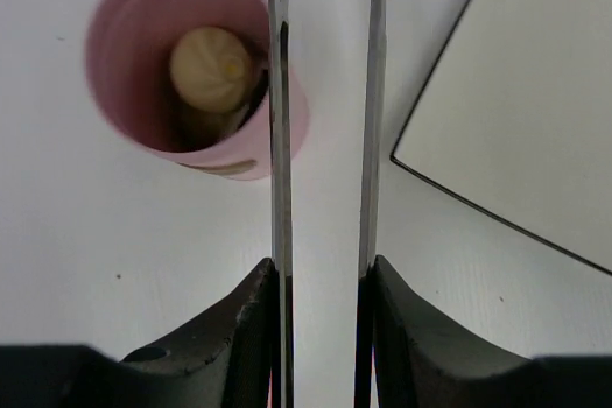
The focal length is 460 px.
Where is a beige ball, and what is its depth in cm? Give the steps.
Position in the image: (211, 67)
Edges: (212, 27), (212, 112)
Size in the image = 112 - 27 = 85 px
Real size ≈ 5.7 cm
Depth = focal length * real size / size in the image = 460 * 5.7 / 85 = 30.8 cm
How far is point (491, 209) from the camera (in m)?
0.367
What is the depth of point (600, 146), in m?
0.364
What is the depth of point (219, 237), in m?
0.384
